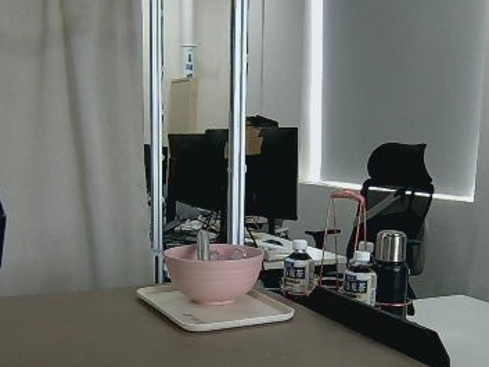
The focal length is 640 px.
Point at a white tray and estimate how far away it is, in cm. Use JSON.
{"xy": [254, 308], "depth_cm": 122.1}
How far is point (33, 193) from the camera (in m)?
1.828
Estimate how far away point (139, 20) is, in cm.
189.7
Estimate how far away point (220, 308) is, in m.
1.215
